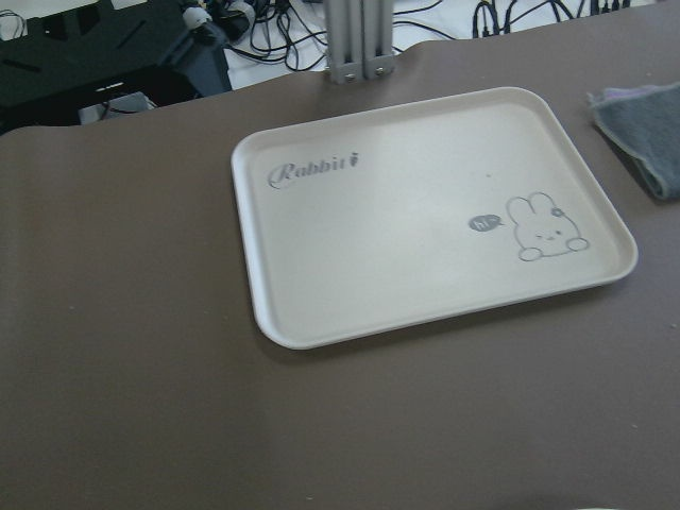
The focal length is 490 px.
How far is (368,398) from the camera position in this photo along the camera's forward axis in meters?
0.349

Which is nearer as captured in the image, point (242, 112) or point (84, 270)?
point (84, 270)

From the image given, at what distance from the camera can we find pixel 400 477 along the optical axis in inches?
12.66

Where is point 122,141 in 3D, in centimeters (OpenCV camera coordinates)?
(-21.6, -11.5, 48.9)

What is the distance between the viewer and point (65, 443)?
341 mm

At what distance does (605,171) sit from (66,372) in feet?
1.570

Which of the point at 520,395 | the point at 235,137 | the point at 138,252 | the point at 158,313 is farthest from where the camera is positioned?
the point at 235,137

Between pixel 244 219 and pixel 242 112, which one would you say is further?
pixel 242 112

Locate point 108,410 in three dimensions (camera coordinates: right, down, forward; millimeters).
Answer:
(-165, 109, 352)

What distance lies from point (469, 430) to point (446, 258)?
135mm

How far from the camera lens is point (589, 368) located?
0.353 m

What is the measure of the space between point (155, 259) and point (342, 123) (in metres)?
0.218

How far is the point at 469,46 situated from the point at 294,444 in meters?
0.450

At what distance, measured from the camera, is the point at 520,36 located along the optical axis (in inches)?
21.58

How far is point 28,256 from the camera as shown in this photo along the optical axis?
1.389 feet

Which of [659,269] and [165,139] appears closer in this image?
[659,269]

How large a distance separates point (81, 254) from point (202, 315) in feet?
0.418

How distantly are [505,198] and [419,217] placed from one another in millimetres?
79

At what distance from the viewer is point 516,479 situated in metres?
0.318

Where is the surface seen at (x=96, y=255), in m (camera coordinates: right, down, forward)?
(-0.208, -0.002, 0.421)

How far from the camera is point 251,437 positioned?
0.338m

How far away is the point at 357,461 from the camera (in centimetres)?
32.8

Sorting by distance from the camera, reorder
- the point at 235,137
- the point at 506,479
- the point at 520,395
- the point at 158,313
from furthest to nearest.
the point at 235,137 → the point at 158,313 → the point at 520,395 → the point at 506,479
